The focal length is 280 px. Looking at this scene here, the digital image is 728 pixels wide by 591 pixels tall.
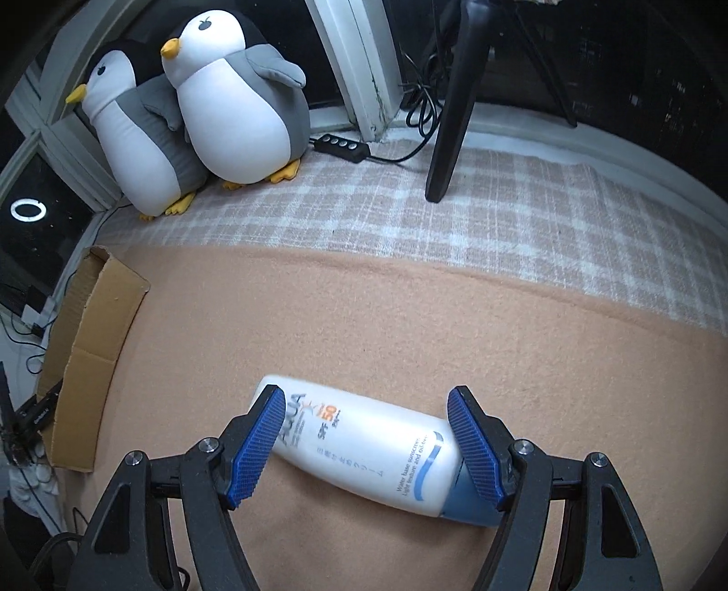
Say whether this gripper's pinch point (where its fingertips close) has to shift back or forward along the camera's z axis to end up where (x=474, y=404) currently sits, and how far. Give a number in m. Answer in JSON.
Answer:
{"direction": "back", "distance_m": 0.032}

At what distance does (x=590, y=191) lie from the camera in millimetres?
168

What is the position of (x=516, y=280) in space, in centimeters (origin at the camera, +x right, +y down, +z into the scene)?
(9.3, -2.2, 15.5)

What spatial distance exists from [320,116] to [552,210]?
0.894 ft

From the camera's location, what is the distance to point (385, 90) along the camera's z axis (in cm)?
20.7

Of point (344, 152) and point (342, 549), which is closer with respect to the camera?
point (342, 549)

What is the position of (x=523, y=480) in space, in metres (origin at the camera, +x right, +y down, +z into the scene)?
(0.042, 0.044, 0.057)

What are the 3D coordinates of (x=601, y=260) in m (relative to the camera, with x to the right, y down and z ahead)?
(0.168, -0.040, 0.145)

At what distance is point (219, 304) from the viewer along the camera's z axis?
205mm

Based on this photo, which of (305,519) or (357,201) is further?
(357,201)

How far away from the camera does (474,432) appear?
0.279ft

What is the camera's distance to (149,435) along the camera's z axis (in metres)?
0.172

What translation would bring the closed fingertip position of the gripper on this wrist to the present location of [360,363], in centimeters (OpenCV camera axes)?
(-0.4, -1.0, 2.9)

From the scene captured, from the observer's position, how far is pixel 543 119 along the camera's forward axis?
0.624ft

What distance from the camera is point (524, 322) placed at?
0.144 meters

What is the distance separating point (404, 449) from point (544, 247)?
0.514ft

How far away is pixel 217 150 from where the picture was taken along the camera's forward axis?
0.680 ft

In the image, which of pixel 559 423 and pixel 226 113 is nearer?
pixel 559 423

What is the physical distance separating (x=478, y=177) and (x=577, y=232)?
0.303 ft

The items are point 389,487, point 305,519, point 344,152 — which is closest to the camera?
point 389,487

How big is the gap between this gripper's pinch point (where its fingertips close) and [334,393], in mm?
18

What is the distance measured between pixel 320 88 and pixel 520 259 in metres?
0.295

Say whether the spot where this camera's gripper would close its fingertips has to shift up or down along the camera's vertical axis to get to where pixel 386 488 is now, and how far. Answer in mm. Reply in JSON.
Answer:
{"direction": "down", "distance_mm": 38}

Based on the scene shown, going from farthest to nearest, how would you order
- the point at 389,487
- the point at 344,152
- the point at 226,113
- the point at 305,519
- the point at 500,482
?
the point at 344,152 > the point at 226,113 > the point at 305,519 > the point at 389,487 > the point at 500,482

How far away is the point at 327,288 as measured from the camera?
0.605 feet

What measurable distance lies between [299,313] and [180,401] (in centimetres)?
12.1

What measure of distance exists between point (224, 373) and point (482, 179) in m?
0.248
